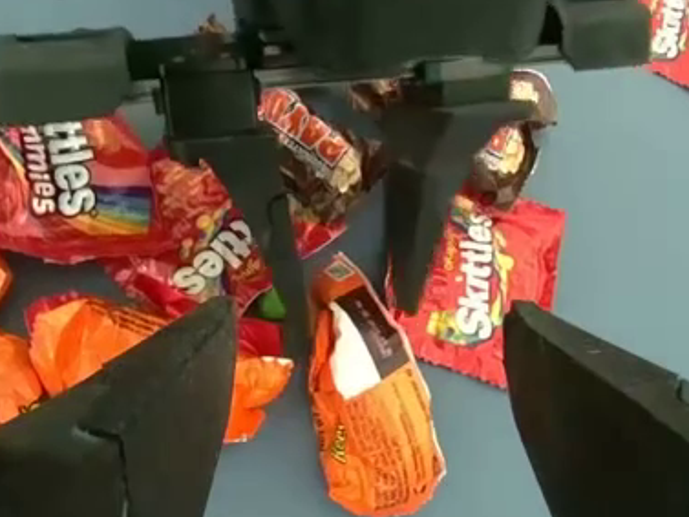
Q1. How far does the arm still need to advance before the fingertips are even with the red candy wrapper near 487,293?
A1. Around 11.0 cm to go.

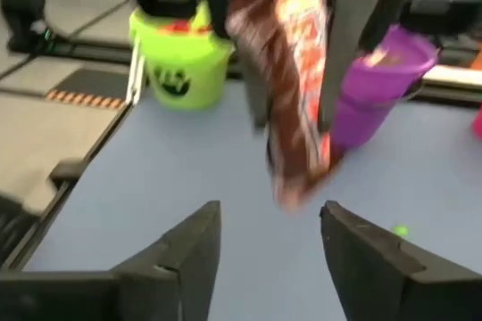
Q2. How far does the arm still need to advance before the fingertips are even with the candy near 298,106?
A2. Around 1.4 cm to go.

